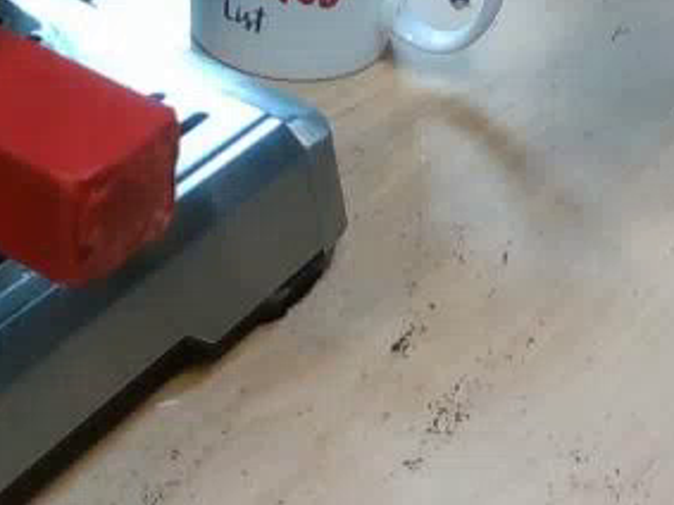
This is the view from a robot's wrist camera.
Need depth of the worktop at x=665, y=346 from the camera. 44.4 centimeters
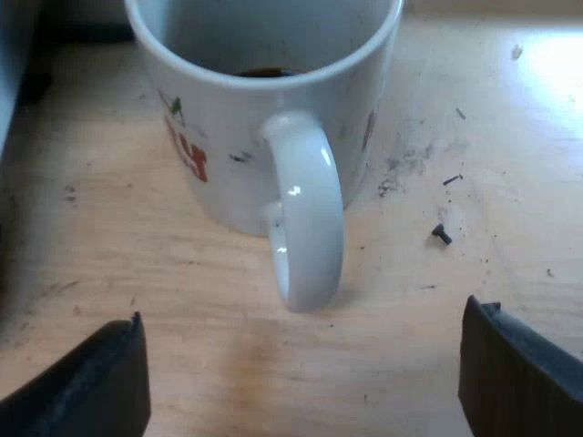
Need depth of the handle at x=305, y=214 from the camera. 15.3 centimeters
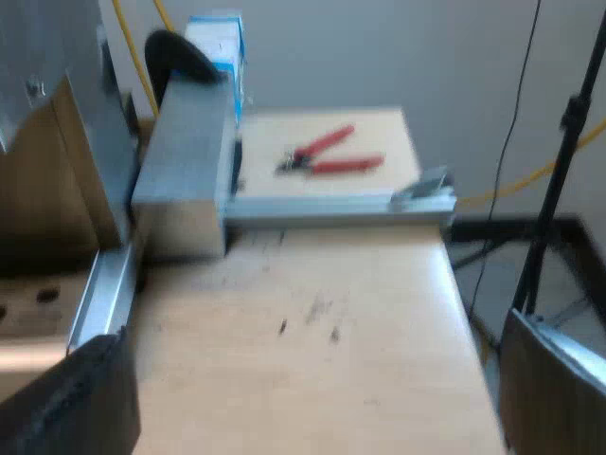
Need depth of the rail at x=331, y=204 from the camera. 61.8 centimeters
